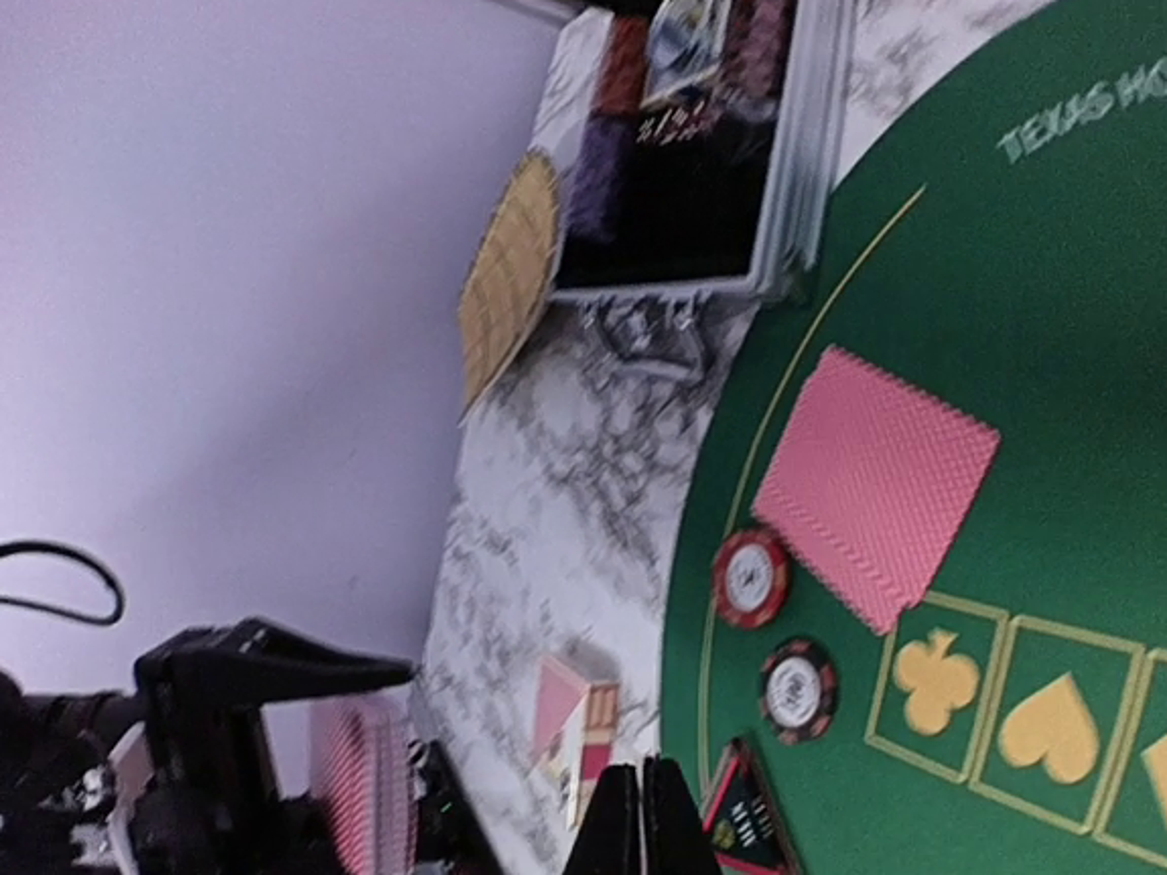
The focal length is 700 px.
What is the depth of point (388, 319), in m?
0.639
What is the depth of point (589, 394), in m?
0.441
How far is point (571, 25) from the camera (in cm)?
59.1
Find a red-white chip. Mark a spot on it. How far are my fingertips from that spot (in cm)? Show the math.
Where the fingertips would meet: at (640, 792), depth ≈ 9.4 cm
Red-white chip: at (751, 567), depth ≈ 27.9 cm
Forward = object depth - fingertip depth = 27.9 - 9.4 = 18.5 cm
Right of the fingertips ≈ 4.8 cm
Down from the fingertips ≈ 0.0 cm
Distance = sqrt(forward^2 + right^2 + down^2) = sqrt(18.5^2 + 4.8^2 + 0.0^2) = 19.1 cm
